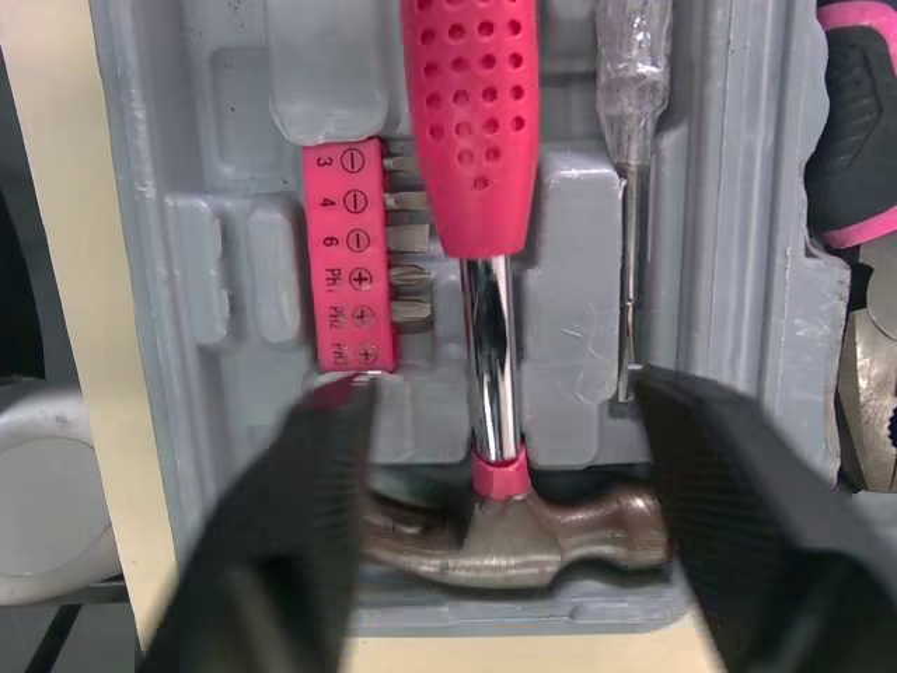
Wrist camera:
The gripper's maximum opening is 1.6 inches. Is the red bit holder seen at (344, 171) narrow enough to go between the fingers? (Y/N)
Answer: Y
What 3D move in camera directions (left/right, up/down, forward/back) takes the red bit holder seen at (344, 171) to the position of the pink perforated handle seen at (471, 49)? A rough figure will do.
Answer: 1 inch to the right, 1 inch up, 1 inch back
